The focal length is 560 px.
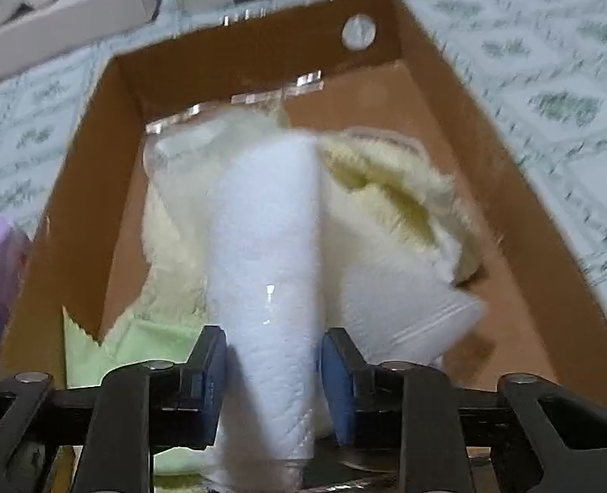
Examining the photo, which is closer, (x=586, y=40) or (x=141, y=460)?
(x=141, y=460)

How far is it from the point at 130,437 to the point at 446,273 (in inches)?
7.05

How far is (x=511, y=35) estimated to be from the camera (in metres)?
0.43

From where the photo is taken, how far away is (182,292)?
23.3 centimetres

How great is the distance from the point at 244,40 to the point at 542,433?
1.216 feet

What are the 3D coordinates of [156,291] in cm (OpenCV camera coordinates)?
(-6.3, 2.0, 24.0)

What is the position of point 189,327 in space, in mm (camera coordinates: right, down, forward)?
(-46, 33, 228)

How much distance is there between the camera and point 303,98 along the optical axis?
403mm

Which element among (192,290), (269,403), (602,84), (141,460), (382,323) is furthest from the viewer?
(602,84)

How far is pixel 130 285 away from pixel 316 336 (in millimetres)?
198

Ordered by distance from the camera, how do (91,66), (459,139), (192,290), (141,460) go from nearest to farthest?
(141,460) < (192,290) < (459,139) < (91,66)

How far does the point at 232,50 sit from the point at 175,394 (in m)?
0.34

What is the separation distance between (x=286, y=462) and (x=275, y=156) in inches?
3.14

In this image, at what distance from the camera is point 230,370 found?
124mm

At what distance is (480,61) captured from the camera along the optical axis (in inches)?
15.90

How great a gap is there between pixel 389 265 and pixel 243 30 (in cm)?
25.5

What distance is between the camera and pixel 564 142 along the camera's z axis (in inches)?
12.76

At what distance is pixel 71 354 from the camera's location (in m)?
0.24

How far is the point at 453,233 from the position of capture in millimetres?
237

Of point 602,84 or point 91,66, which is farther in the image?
point 91,66

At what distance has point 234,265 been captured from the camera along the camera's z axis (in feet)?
0.45

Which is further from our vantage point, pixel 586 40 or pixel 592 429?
pixel 586 40

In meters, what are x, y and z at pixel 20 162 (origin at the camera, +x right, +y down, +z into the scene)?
(-0.238, -0.069, 0.437)
